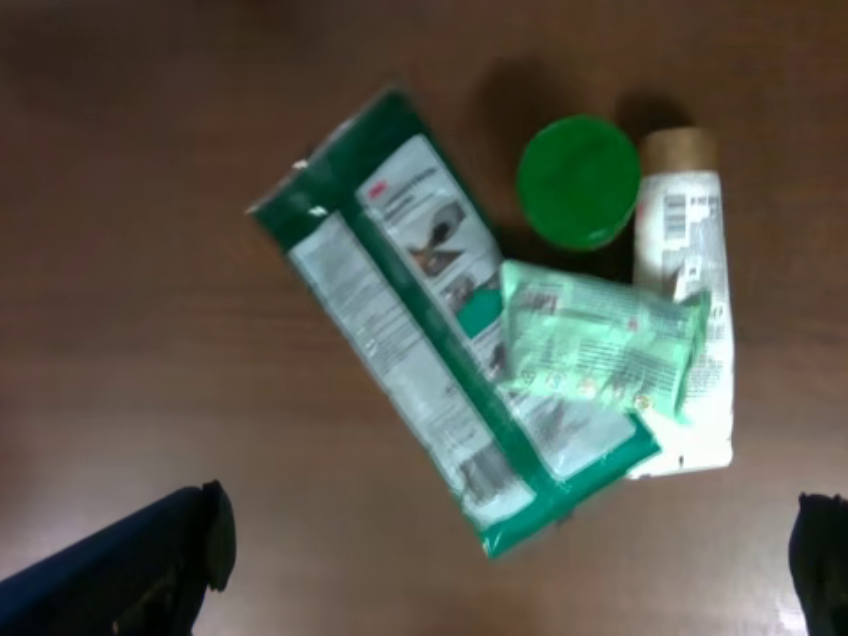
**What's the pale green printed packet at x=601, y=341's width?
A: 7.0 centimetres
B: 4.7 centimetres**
A

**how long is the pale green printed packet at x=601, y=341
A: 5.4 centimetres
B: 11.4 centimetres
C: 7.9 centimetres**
B

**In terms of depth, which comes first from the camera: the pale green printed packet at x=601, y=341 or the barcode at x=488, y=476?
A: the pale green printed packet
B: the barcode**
A

